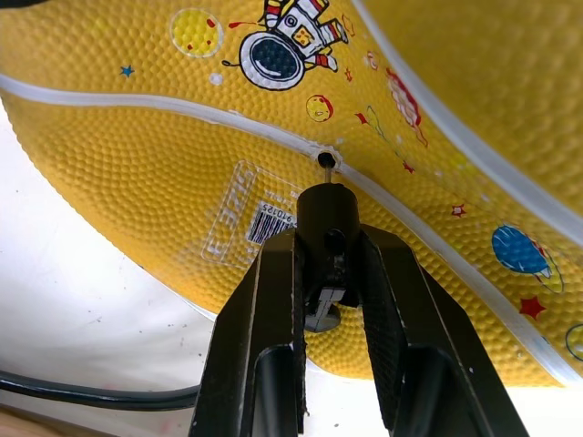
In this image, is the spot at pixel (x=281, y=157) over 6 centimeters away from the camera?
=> Yes
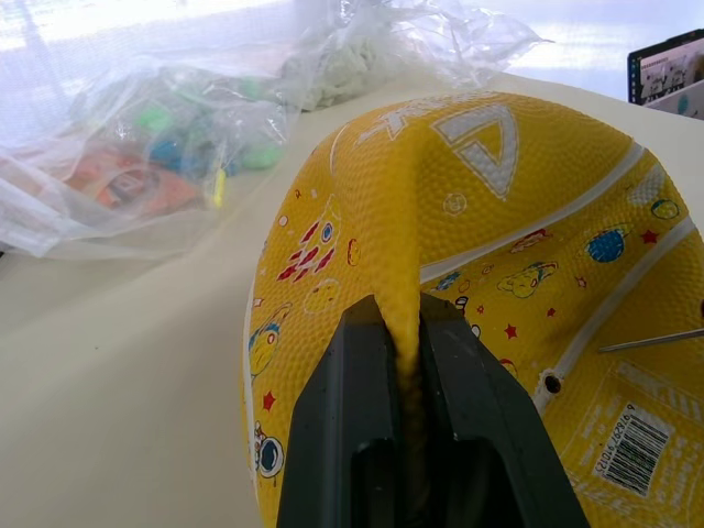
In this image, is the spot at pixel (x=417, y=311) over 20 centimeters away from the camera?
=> No
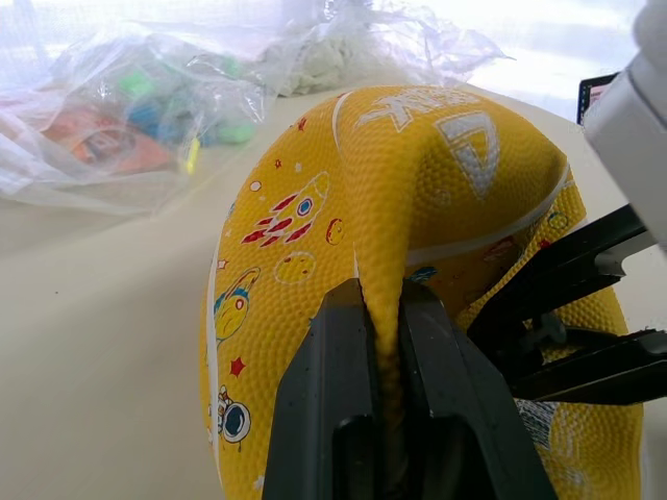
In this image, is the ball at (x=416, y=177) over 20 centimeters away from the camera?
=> No
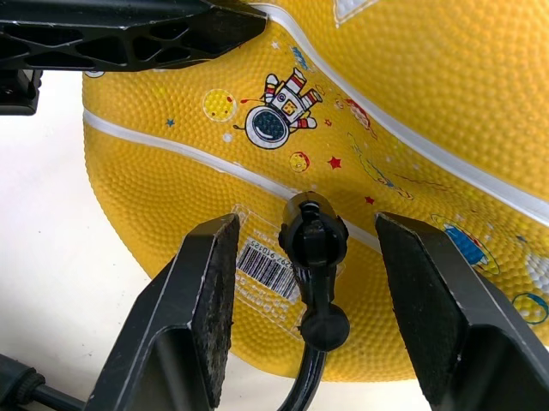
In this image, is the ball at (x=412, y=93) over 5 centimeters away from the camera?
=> Yes
